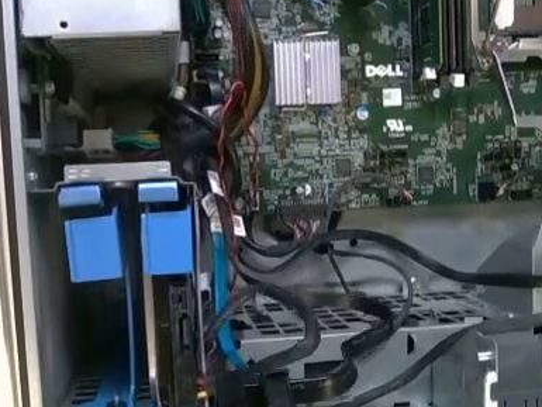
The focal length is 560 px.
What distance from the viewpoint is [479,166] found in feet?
1.361

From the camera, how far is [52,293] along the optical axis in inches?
10.05

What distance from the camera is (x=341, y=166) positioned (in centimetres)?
39.0

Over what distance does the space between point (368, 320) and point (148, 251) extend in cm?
16.1

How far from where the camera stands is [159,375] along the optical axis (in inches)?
9.28

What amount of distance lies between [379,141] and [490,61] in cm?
9.7

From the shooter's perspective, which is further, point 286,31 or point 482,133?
point 482,133

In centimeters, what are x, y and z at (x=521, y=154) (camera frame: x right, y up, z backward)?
(17.2, 3.4, -40.8)

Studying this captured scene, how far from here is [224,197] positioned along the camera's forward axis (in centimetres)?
31.7

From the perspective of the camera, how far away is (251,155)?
37.8 cm

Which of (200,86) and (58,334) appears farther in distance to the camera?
(200,86)

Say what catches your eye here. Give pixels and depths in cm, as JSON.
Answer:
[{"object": "disk", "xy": [179, 334], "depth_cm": 23.7}]

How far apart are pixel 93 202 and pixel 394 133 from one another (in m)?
0.242

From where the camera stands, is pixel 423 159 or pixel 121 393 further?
pixel 423 159

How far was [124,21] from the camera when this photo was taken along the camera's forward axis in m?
0.215

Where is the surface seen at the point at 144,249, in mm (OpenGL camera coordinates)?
(-53, -19, -227)

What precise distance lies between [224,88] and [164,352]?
7.58 inches

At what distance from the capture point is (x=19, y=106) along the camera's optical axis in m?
0.210
